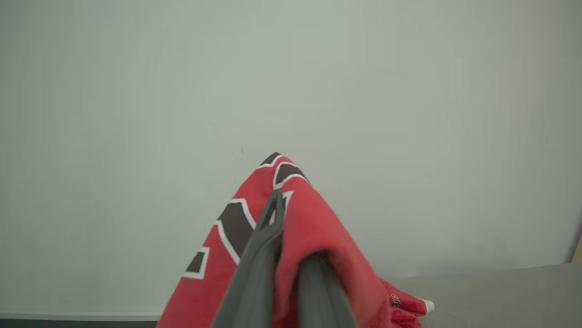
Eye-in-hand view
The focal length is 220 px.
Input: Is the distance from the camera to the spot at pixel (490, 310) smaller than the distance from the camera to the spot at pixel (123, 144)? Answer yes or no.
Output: Yes.
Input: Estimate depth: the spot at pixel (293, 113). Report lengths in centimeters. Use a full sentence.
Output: The camera's distance to the spot at pixel (293, 113) comes out to 60.1 cm.
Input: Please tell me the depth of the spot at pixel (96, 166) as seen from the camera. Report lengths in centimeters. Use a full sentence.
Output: In camera coordinates, the spot at pixel (96, 166) has a depth of 57.8 cm.
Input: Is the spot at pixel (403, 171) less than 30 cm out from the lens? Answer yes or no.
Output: No.
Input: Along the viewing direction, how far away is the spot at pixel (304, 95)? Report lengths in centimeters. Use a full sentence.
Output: Looking through the camera, the spot at pixel (304, 95) is about 59.4 cm away.
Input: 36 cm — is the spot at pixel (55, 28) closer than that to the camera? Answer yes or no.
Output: No.
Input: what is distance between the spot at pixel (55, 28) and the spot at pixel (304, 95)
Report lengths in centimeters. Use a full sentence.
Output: A straight line from the spot at pixel (55, 28) to the spot at pixel (304, 95) would be 65.0 cm long.
